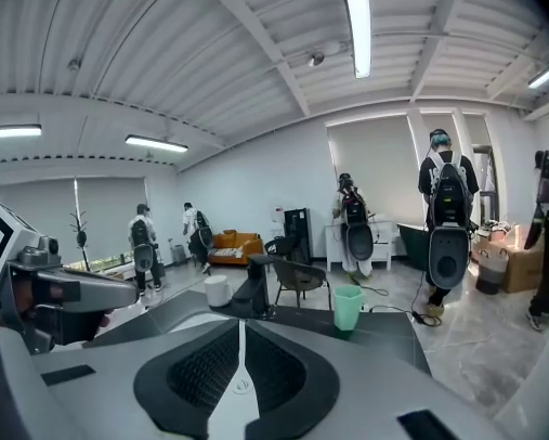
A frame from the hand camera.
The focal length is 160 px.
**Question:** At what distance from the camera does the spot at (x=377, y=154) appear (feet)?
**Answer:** 8.7 ft

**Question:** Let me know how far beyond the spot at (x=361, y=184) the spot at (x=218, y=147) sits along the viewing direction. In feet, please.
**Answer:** 1.6 ft

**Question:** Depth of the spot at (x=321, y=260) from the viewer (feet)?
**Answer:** 10.1 ft

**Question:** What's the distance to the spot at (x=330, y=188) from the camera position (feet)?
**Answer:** 9.7 ft

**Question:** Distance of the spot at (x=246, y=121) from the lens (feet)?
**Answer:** 9.6 ft

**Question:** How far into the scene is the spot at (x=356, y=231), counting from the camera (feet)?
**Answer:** 6.9 ft

